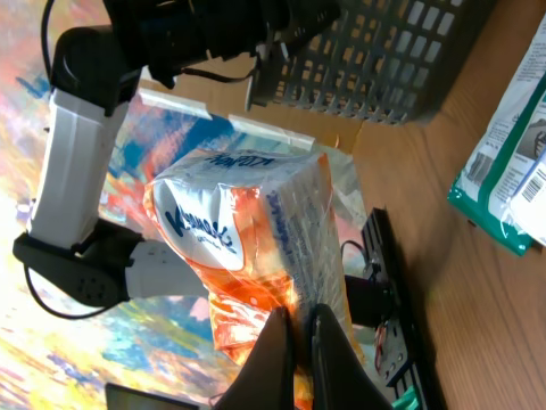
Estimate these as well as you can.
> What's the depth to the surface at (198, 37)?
338 millimetres
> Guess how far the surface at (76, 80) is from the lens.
343 millimetres
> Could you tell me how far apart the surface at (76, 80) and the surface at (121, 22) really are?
67 millimetres
